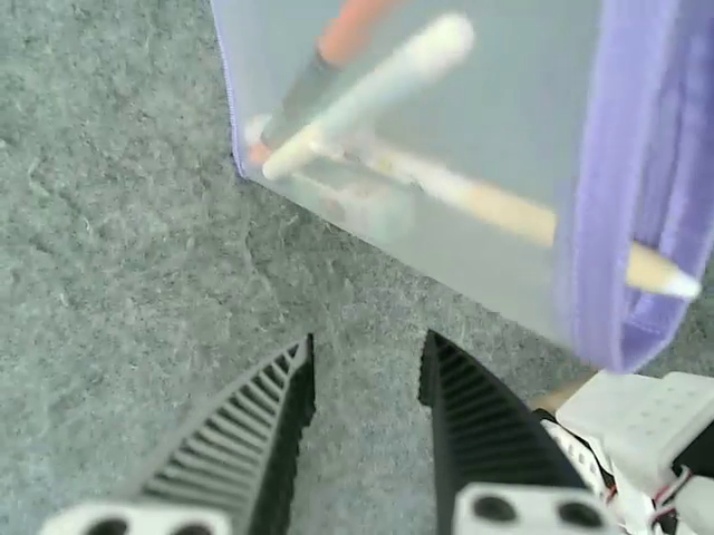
the surface at (176, 354) → the surface at (103, 154) length:
4 inches
the surface at (329, 320) → the surface at (480, 407) length:
7 inches
the surface at (234, 315) → the surface at (78, 518) length:
8 inches
